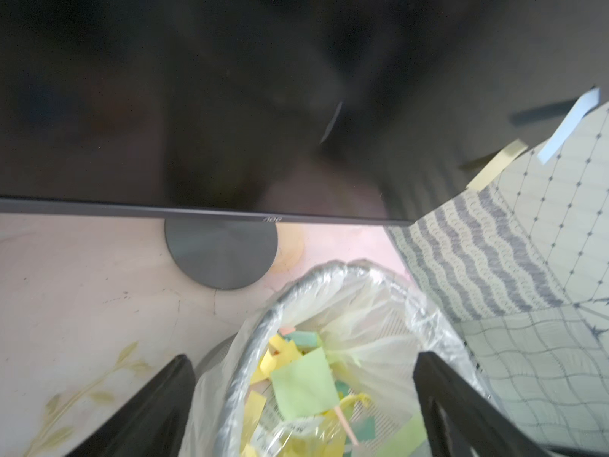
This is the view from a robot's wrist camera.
Length of the straight line joining pixel (171, 107) and the monitor at pixel (103, 119)? Best guess: 37 mm.
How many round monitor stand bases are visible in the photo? There is one round monitor stand base visible.
Tell me the distance from the camera to pixel (69, 288). Estimated at 326 mm.
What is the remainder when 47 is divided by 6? The remainder is 5.
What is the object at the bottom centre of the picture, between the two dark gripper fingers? It is a waste bin lined with a translucent plastic bag.
How far does the camera sit from pixel (171, 107)? I'd estimate 148 mm.
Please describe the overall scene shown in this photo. A dark monitor on a round grey base stands on a pale pink surface decorated with a faint leafy pattern. In front of it is a bin lined with a translucent plastic bag, holding green and yellow pieces of paper among other scraps. Patterned fabric is visible on the right, and two dark gripper fingers extend into the lower part of the view.
